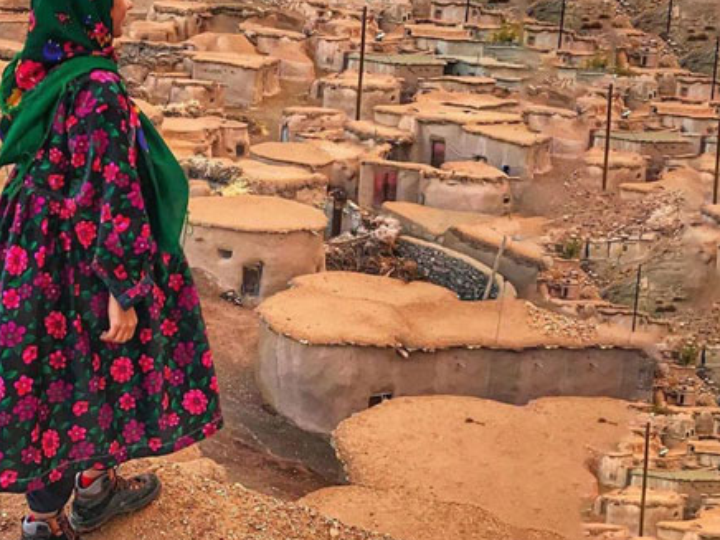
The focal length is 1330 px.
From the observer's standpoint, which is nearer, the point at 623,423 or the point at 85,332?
the point at 85,332

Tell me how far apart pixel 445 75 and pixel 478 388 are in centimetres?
1431

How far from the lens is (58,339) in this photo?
3.58 metres

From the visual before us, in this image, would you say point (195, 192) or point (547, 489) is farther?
point (195, 192)

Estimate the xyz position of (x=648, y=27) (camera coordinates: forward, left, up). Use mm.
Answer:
(31783, -6862, 5781)

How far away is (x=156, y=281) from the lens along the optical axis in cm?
365

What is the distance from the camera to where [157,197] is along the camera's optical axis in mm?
3593

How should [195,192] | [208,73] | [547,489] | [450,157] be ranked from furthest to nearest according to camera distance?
1. [208,73]
2. [450,157]
3. [195,192]
4. [547,489]

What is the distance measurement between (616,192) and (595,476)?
850 centimetres

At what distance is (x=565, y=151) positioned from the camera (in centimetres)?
1920

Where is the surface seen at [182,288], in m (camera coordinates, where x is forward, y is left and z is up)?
(3.76, 0.50, -0.05)

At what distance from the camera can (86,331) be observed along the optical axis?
357cm

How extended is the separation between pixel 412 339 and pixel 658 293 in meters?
2.38

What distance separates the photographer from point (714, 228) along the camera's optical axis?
1454 cm

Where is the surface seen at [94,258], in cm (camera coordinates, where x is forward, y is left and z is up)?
(347, 69, 3)

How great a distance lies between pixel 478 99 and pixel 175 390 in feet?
58.2

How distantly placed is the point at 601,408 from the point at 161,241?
7.02 m

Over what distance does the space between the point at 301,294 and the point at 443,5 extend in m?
22.1

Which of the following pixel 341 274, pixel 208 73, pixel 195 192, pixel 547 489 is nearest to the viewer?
pixel 547 489

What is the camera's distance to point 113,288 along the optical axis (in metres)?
3.47

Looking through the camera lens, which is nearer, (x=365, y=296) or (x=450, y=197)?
(x=365, y=296)

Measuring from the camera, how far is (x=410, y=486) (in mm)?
8010

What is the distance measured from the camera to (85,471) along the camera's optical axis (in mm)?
3892
